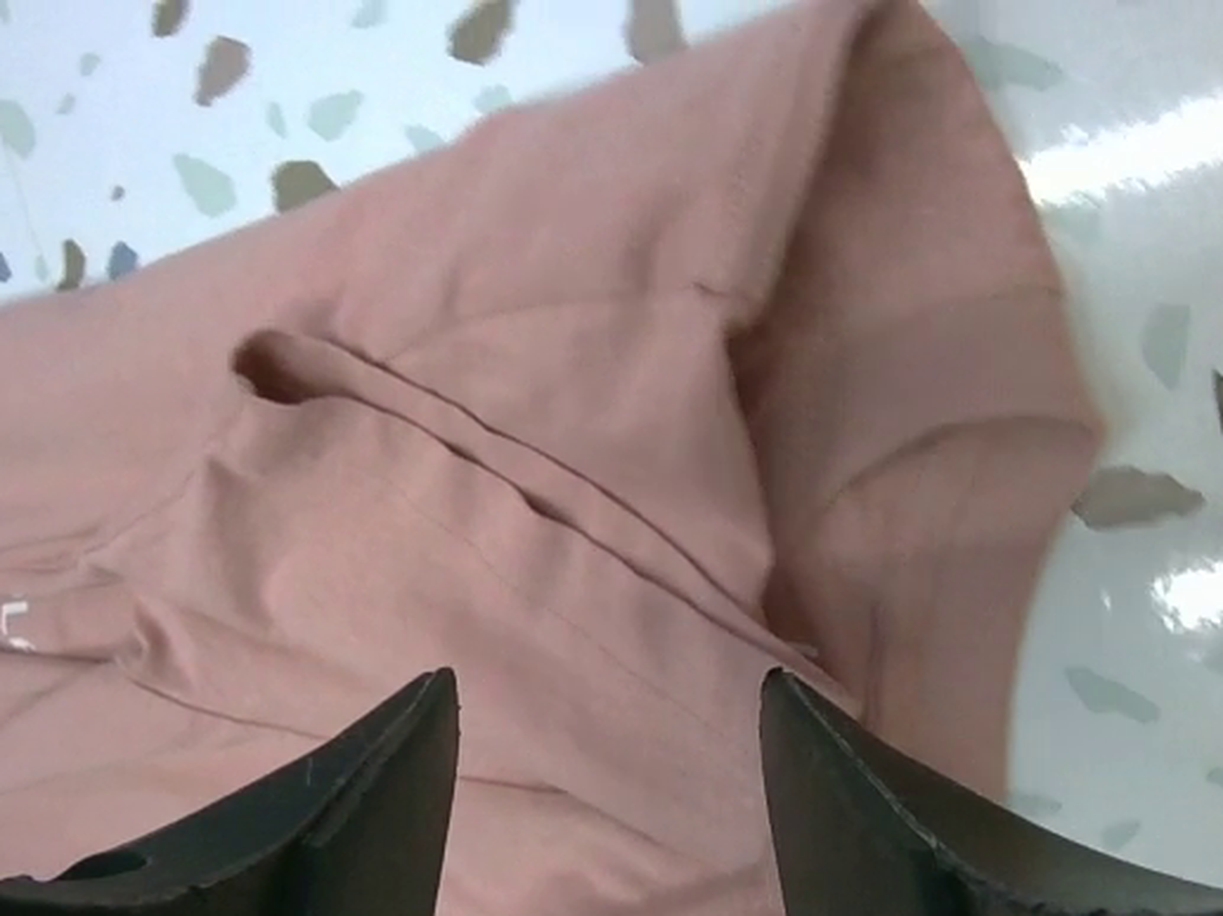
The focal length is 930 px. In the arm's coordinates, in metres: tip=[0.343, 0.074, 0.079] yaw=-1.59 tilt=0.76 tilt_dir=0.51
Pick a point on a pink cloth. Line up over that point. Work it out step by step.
Pink cloth: pixel (673, 379)
Spot straight below the gripper: (720, 611)
Offset right in the image ≈ -0.005 m
Offset up in the image ≈ 0.048 m
Image right, in the arm's axes = (cos(yaw), sin(yaw)) = (cos(-1.59), sin(-1.59)) = (-0.019, -1.000)
Image up, in the arm's axes = (-sin(yaw), cos(yaw)) = (1.000, -0.019)
Move = offset right × image right + offset up × image up = -0.005 × (-0.019, -1.000) + 0.048 × (1.000, -0.019) = (0.048, 0.004) m
New position = tip + move = (0.343, 0.074) + (0.048, 0.004) = (0.391, 0.078) m
Length of the move = √(0.048² + 0.004²) = 0.048 m
Lined up already (within 0.02 m)? 0.048 ≥ 0.02, so no
